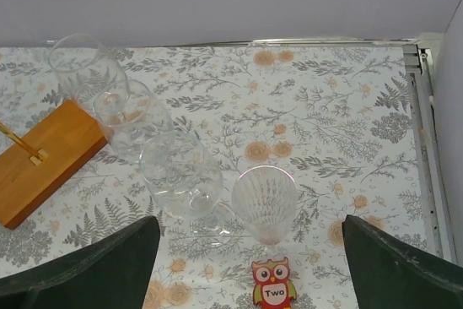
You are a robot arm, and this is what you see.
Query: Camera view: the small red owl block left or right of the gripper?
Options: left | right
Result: right
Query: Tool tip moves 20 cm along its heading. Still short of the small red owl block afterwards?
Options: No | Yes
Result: No
